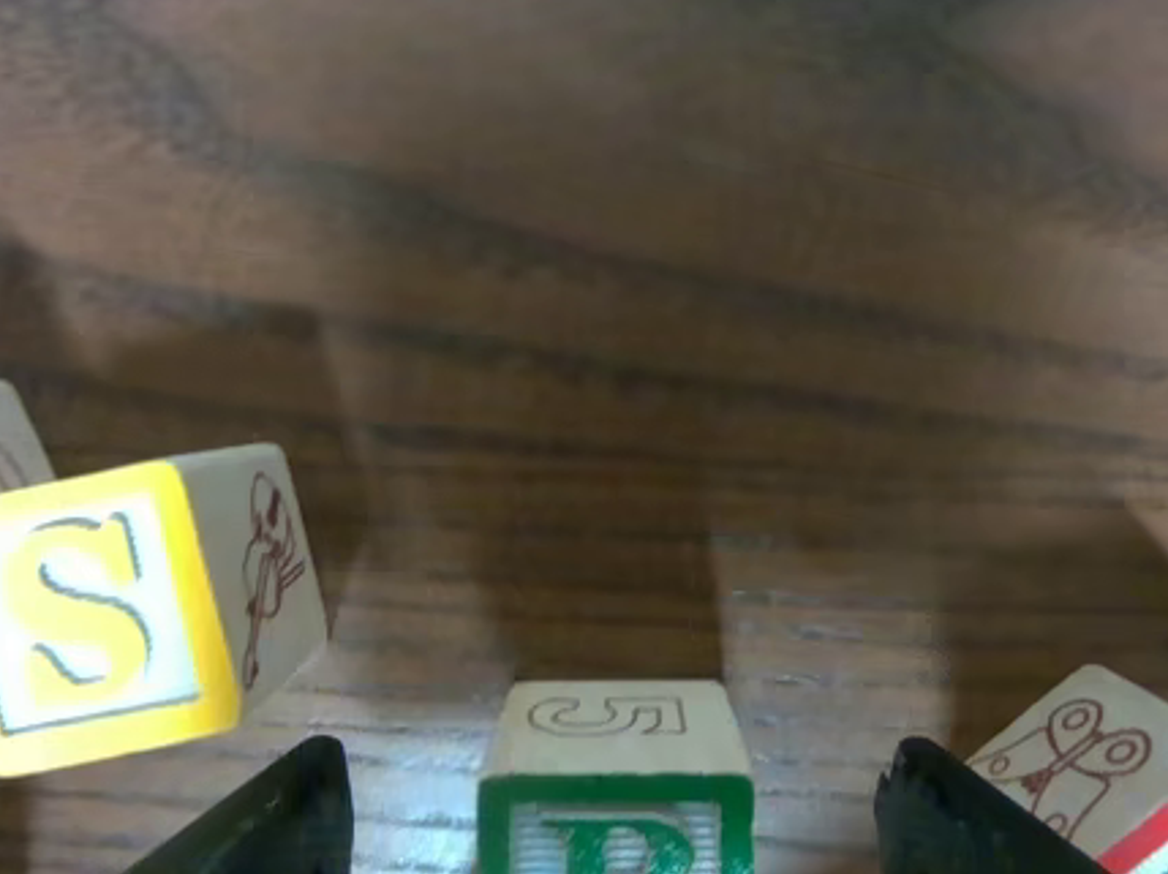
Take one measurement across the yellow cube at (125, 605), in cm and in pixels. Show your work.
Actual size ~ 2.9 cm
Edge pixels: (97, 476), (156, 744)
Size in pixels = sqrt((156 - 97)**2 + (744 - 476)**2) = 274 px
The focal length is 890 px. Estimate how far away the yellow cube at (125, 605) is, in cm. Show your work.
Depth = focal length * actual size / size in pixels = 890 * 2.9 / 274 = 9.4 cm
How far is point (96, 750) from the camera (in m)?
0.094
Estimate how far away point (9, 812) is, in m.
0.126
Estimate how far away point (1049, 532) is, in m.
0.121
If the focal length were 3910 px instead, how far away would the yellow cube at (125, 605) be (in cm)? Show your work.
Depth = focal length * actual size / size in pixels = 3910 * 2.9 / 274 = 41.4 cm
